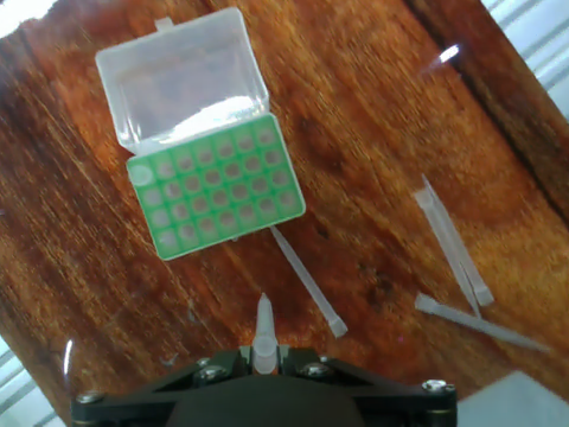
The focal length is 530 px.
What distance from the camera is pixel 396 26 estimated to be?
547mm

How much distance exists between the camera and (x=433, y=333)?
580 mm

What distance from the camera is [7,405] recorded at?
56.6cm

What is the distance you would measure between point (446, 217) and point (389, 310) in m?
0.115

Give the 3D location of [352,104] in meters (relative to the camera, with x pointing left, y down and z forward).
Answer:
(-0.070, -0.112, 0.553)

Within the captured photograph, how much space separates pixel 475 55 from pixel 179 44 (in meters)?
0.302

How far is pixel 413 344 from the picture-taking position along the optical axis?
1.903 ft

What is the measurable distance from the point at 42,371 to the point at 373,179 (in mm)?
404

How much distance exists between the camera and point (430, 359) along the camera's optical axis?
582 mm

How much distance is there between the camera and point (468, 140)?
1.847 feet

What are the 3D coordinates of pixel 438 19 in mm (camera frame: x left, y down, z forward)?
(-156, -197, 549)

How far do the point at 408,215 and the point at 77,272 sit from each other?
35.2cm

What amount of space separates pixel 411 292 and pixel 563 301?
164 millimetres

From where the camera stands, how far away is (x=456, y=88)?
0.557 meters

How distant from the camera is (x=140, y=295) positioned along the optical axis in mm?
563

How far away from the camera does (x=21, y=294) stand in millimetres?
557

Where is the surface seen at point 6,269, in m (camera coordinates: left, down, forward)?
(0.289, 0.058, 0.554)

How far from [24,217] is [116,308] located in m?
0.134
